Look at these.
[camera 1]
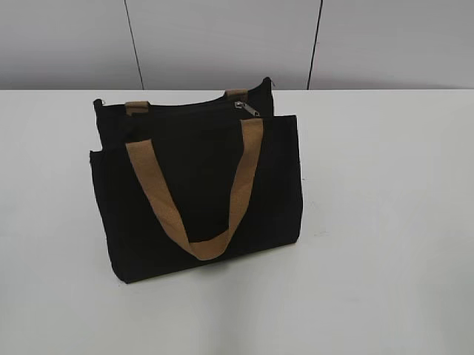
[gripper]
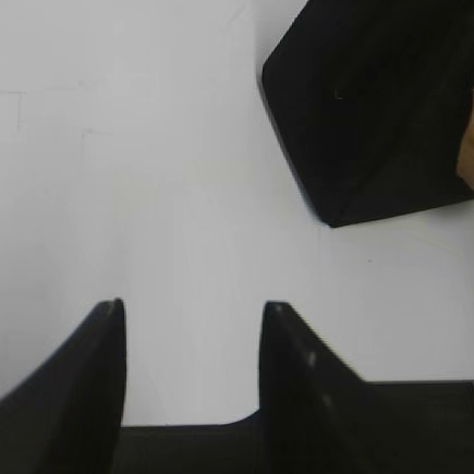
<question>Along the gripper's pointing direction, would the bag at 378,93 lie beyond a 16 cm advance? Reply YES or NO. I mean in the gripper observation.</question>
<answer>YES</answer>
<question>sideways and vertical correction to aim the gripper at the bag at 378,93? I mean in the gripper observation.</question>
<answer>12 cm to the right, 2 cm up</answer>
